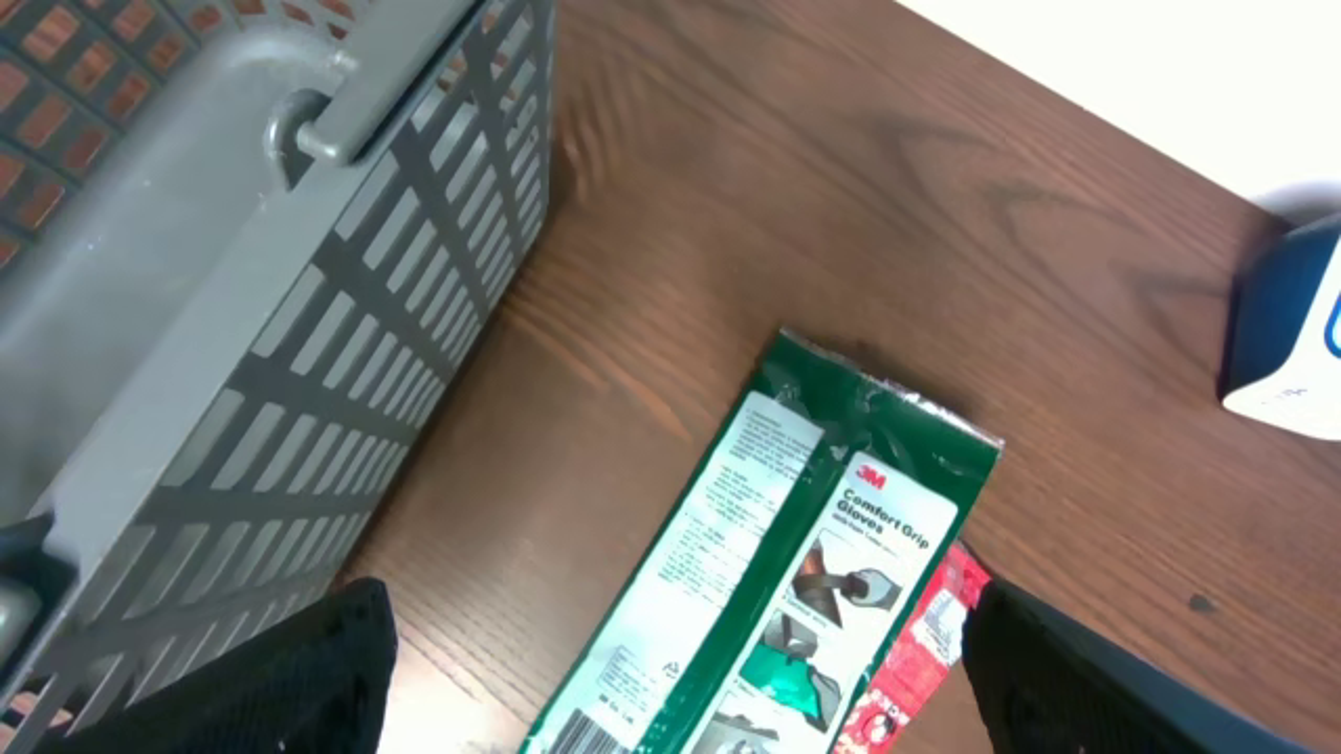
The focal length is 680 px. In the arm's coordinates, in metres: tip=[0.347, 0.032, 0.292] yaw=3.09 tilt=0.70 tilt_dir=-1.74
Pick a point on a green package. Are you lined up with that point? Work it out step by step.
Green package: pixel (751, 625)
Where the gripper would land if it went straight down: (617, 562)
Gap right in the picture ≈ 0.069 m
Gap up in the picture ≈ -0.030 m
Picture right, in the arm's axes = (cos(yaw), sin(yaw)) = (cos(3.09), sin(3.09)) = (-0.999, 0.052)
Picture up, in the arm's axes = (-sin(yaw), cos(yaw)) = (-0.052, -0.999)
Move = gap right · picture right + gap up · picture up = 0.069 · (-0.999, 0.052) + (-0.030) · (-0.052, -0.999) = (-0.067, 0.034) m
Target = tip + move = (0.347, 0.032) + (-0.067, 0.034) = (0.280, 0.066) m
Length of the move = √((-0.067)² + 0.034²) = 0.075 m
Lined up (within 0.02 m)? 0.075 ≥ 0.02, so no
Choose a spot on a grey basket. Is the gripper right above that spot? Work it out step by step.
Grey basket: pixel (267, 241)
Where the gripper would land if it went straight down: (617, 562)
Gap right in the picture ≈ -0.092 m
Gap up in the picture ≈ 0.079 m
Picture right, in the arm's axes = (cos(yaw), sin(yaw)) = (cos(3.09), sin(3.09)) = (-0.999, 0.052)
Picture up, in the arm's axes = (-sin(yaw), cos(yaw)) = (-0.052, -0.999)
Move = gap right · picture right + gap up · picture up = -0.092 · (-0.999, 0.052) + 0.079 · (-0.052, -0.999) = (0.088, -0.084) m
Target = tip + move = (0.347, 0.032) + (0.088, -0.084) = (0.435, -0.052) m
Length of the move = √(0.088² + (-0.084)²) = 0.122 m
Lined up (within 0.02 m)? 0.122 ≥ 0.02, so no
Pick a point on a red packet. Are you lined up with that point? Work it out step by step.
Red packet: pixel (918, 660)
Where the gripper would land if it went straight down: (617, 562)
Gap right in the picture ≈ 0.159 m
Gap up in the picture ≈ -0.049 m
Picture right, in the arm's axes = (cos(yaw), sin(yaw)) = (cos(3.09), sin(3.09)) = (-0.999, 0.052)
Picture up, in the arm's axes = (-sin(yaw), cos(yaw)) = (-0.052, -0.999)
Move = gap right · picture right + gap up · picture up = 0.159 · (-0.999, 0.052) + (-0.049) · (-0.052, -0.999) = (-0.156, 0.057) m
Target = tip + move = (0.347, 0.032) + (-0.156, 0.057) = (0.191, 0.089) m
Length of the move = √((-0.156)² + 0.057²) = 0.166 m
Lined up (within 0.02 m)? 0.166 ≥ 0.02, so no
